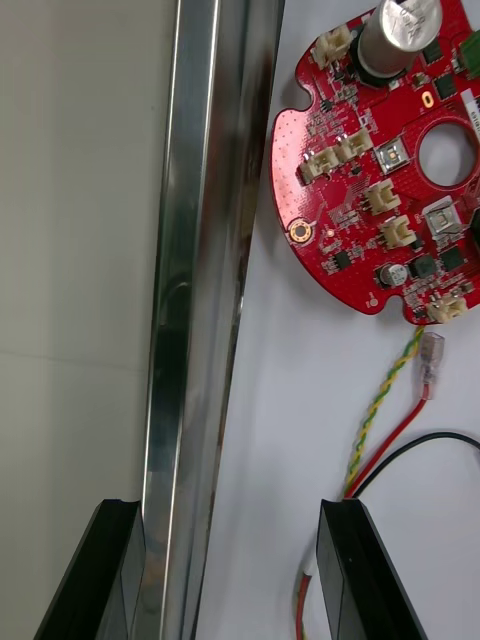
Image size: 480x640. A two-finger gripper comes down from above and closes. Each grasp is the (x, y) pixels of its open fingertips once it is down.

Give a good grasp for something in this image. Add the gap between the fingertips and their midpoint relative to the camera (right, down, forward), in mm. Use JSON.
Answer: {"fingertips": [[273, 190], [391, 129]], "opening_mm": 38, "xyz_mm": [28, -45, 110]}

